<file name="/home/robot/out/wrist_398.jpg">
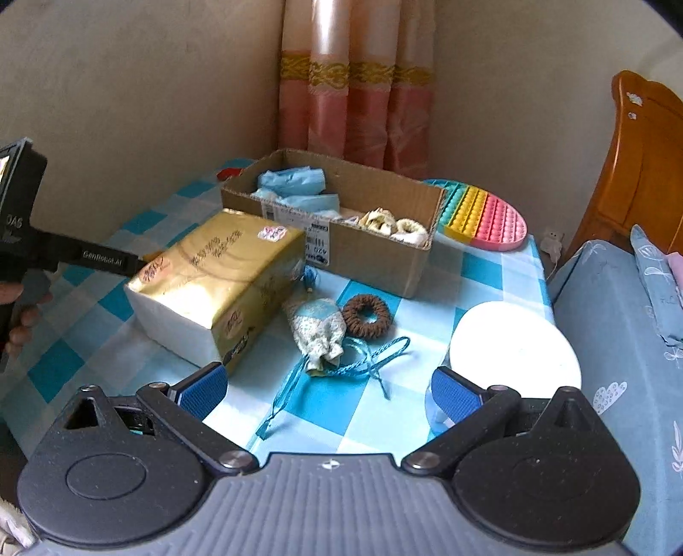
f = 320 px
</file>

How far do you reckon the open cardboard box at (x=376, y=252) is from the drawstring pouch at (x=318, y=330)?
9.5 cm

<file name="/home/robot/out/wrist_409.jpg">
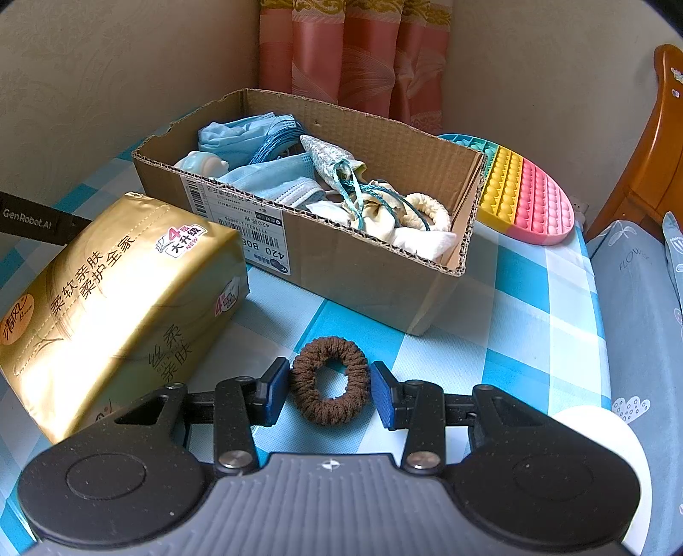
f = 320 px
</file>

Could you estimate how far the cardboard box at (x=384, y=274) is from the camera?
15.7 cm

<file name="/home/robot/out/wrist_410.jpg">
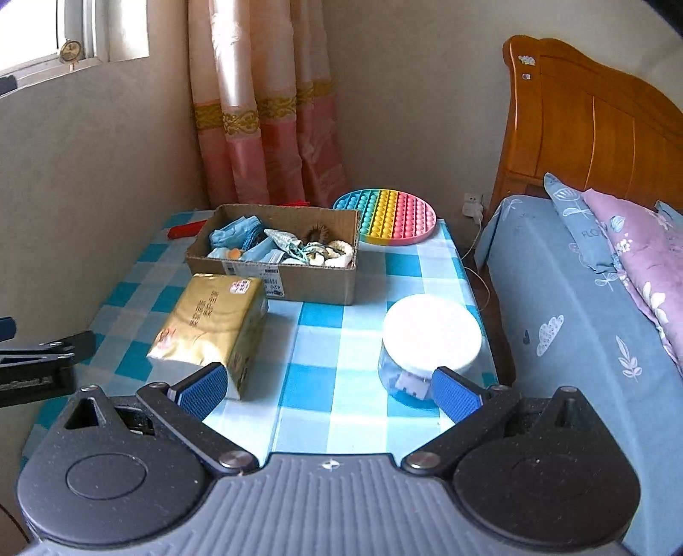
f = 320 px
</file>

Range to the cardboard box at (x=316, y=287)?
39.9 cm

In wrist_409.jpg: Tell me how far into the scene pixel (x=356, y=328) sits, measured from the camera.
19.1 cm

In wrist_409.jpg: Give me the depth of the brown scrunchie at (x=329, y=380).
16.1 cm

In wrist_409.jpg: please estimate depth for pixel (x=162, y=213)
15.0 cm

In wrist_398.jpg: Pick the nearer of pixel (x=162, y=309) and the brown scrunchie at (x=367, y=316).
pixel (x=162, y=309)

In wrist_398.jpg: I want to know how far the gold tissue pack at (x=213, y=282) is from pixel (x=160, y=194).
32.4 cm

